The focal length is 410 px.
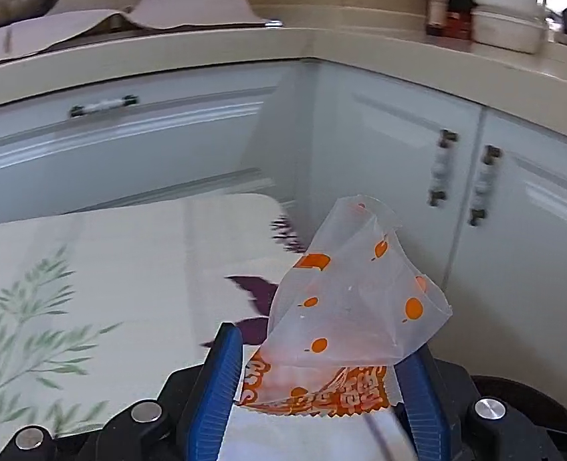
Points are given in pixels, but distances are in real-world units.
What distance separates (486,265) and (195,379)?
1.840 ft

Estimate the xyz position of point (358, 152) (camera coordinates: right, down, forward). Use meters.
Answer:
(0.139, -0.146, 0.753)

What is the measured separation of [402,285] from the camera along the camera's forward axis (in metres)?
0.104

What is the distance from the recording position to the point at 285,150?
85.7cm

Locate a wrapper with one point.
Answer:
(350, 316)

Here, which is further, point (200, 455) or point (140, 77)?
point (140, 77)

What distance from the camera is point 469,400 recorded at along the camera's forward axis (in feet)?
0.259

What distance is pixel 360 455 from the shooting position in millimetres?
207

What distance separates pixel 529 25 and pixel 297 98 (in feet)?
1.907

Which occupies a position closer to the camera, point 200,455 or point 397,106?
point 200,455

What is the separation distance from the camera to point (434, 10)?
828 millimetres

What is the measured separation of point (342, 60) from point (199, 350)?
58.8 cm

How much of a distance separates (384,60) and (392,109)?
85 mm

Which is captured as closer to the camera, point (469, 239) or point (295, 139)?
point (469, 239)

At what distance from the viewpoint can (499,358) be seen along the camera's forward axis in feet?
1.846

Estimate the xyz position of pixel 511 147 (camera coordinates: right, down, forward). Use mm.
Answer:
(294, -109, 467)

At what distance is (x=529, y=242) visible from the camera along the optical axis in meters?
0.476

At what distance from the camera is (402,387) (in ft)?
0.336
